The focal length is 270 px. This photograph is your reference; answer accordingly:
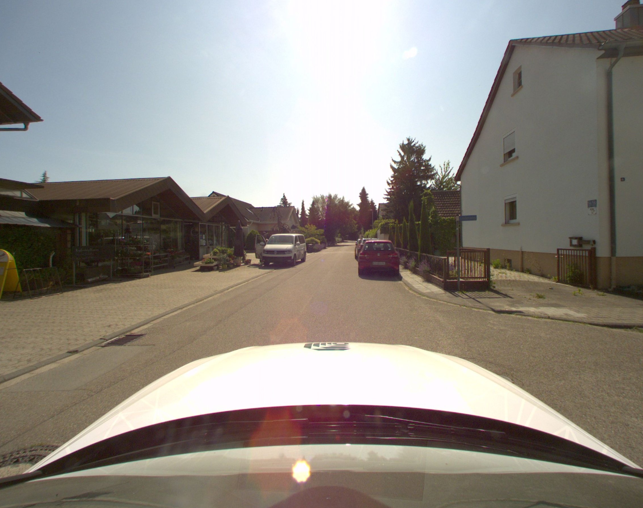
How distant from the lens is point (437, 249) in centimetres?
2210

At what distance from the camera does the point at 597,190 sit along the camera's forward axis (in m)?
7.50

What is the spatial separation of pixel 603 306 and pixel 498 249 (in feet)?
24.4

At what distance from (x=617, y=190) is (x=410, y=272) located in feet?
22.0

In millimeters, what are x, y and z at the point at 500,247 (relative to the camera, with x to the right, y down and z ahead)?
(8251, -334, 12598)

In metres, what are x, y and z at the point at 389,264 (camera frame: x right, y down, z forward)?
(2.76, 0.39, 11.16)

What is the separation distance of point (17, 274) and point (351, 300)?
31.8ft

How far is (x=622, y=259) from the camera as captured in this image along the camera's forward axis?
24.7ft

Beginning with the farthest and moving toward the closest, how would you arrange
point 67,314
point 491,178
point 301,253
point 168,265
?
point 301,253 > point 168,265 > point 491,178 > point 67,314

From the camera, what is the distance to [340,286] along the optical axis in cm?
896

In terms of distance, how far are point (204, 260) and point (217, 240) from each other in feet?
18.9

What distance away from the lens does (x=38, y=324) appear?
570 centimetres

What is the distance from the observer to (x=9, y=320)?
6002 mm

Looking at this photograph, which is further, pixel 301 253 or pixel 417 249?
pixel 301 253

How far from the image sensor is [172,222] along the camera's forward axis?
1694 cm

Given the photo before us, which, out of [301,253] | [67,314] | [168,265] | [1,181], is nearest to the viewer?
[67,314]

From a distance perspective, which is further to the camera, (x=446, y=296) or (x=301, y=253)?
(x=301, y=253)

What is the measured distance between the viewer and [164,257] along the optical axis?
15713 millimetres

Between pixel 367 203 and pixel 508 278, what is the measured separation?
177ft

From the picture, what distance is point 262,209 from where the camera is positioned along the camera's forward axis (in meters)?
42.4

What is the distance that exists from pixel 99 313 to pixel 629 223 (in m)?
13.7

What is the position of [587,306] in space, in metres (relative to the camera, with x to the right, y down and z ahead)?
(5.74, 1.11, 5.99)

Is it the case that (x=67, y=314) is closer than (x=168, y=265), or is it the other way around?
(x=67, y=314)
